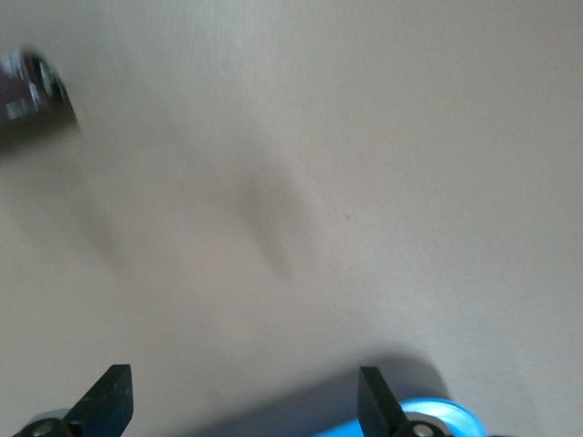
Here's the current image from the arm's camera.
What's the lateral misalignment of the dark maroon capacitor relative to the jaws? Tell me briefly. Roughly 11.2 cm left for the dark maroon capacitor.
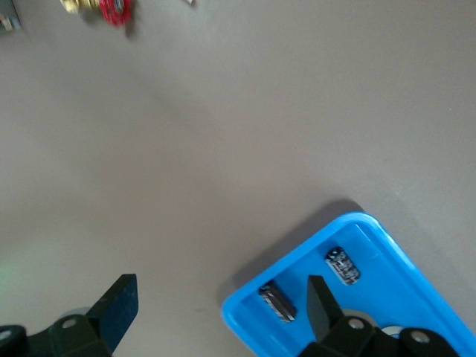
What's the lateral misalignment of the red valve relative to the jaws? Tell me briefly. Roughly 13.7 cm left for the red valve.
